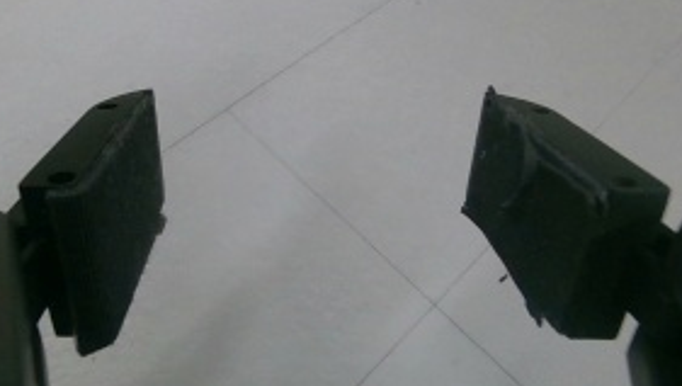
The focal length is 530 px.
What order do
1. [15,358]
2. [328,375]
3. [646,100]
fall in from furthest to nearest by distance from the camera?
[646,100], [328,375], [15,358]

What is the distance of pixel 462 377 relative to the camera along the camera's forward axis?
0.147 meters

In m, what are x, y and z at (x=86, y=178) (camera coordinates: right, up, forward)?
(-0.038, 0.002, 0.074)

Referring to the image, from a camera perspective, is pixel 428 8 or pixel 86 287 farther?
pixel 428 8

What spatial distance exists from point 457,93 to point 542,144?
108mm

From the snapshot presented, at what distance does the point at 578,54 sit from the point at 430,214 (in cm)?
9.9

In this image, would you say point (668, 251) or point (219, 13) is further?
point (219, 13)

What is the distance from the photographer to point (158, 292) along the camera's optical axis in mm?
145

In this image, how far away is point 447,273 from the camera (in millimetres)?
161

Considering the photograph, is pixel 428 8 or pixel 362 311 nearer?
pixel 362 311

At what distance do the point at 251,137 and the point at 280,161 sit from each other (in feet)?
0.044

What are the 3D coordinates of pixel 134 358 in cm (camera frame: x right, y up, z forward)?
(-5.5, -4.4, 13.5)

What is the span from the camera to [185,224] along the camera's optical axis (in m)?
0.156

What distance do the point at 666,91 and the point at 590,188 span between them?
15.9cm

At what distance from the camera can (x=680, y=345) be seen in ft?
0.236

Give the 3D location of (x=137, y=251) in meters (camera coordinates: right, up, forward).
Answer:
(-0.037, -0.011, 0.093)

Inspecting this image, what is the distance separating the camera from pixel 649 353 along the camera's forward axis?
7.6 centimetres

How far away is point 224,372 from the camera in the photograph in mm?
137

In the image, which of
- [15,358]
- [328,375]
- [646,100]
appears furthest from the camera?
[646,100]

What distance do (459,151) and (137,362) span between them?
0.396ft

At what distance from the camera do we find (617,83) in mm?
209

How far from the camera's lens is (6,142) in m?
0.159
